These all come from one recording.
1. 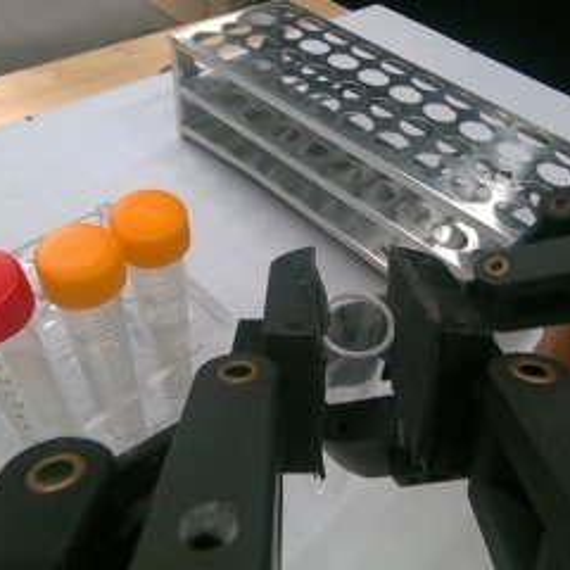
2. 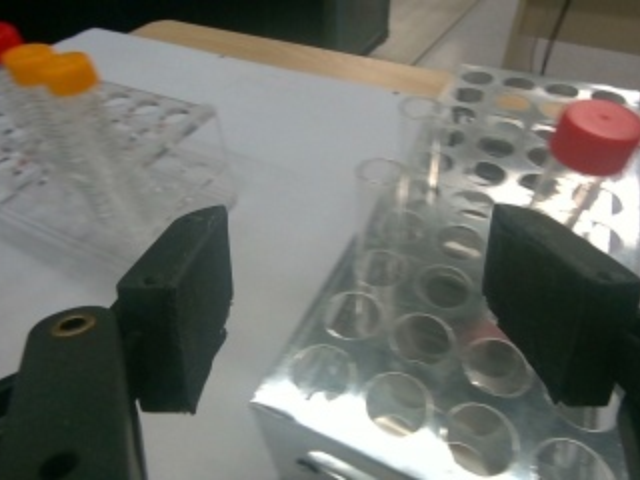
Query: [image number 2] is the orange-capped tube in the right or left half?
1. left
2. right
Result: 1.
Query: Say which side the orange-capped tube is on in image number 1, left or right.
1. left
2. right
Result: 1.
